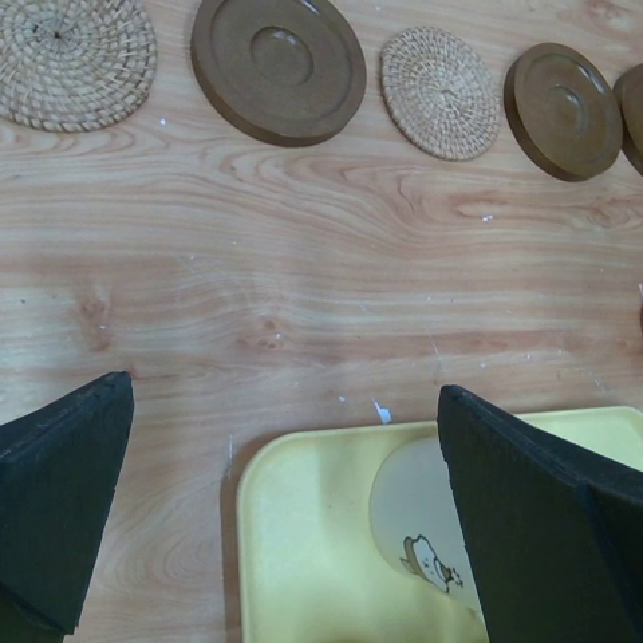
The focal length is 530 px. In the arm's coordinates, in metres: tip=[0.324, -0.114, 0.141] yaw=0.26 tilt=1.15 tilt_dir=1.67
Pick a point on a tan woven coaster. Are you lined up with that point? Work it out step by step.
Tan woven coaster: at (55, 66)
Where the gripper would land if lowered vertically: (198, 419)
Gap right in the picture: about -0.090 m
Gap up in the picture: about 0.175 m
Picture right, in the arm's axes = (cos(yaw), sin(yaw)) = (cos(0.26), sin(0.26)) = (0.966, 0.257)
Picture up, in the arm's axes = (-sin(yaw), cos(yaw)) = (-0.257, 0.966)
Move = gap right * picture right + gap up * picture up = -0.090 * (0.966, 0.257) + 0.175 * (-0.257, 0.966) = (-0.132, 0.146) m
New position = tip + move = (0.324, -0.114) + (-0.132, 0.146) = (0.192, 0.032) m
Length of the move = sqrt((-0.132)^2 + 0.146^2) = 0.197 m
Lined up (within 0.02 m)? 0.197 >= 0.02, so no
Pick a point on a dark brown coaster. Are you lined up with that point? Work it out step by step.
Dark brown coaster: at (279, 66)
Where the gripper would land if lowered vertically: (198, 419)
Gap right in the picture: about 0.030 m
Gap up in the picture: about 0.210 m
Picture right, in the arm's axes = (cos(yaw), sin(yaw)) = (cos(0.26), sin(0.26)) = (0.966, 0.257)
Picture up, in the arm's axes = (-sin(yaw), cos(yaw)) = (-0.257, 0.966)
Move = gap right * picture right + gap up * picture up = 0.030 * (0.966, 0.257) + 0.210 * (-0.257, 0.966) = (-0.025, 0.211) m
New position = tip + move = (0.324, -0.114) + (-0.025, 0.211) = (0.299, 0.097) m
Length of the move = sqrt((-0.025)^2 + 0.211^2) = 0.212 m
Lined up (within 0.02 m)? 0.212 >= 0.02, so no
